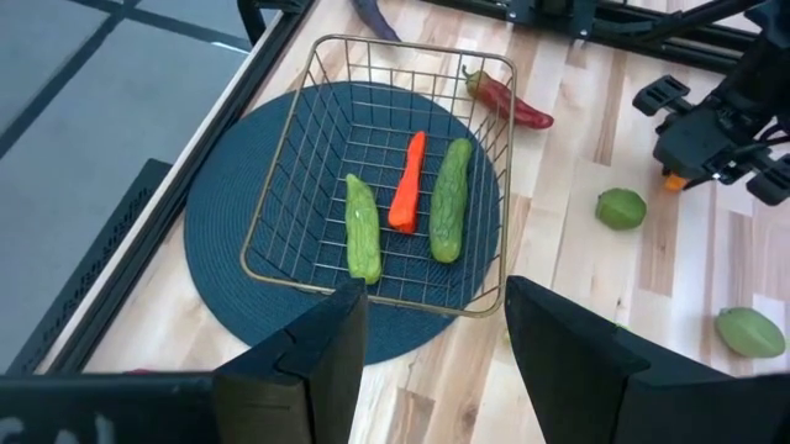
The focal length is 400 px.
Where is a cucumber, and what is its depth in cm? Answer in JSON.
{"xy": [448, 199], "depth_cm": 45.3}
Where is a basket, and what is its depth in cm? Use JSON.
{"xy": [383, 91], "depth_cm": 56.6}
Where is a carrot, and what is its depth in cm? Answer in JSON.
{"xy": [401, 220], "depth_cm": 45.5}
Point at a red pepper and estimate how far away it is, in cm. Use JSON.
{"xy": [486, 90], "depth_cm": 53.5}
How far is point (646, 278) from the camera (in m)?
0.461
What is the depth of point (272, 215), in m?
0.486
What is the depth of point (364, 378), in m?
0.416
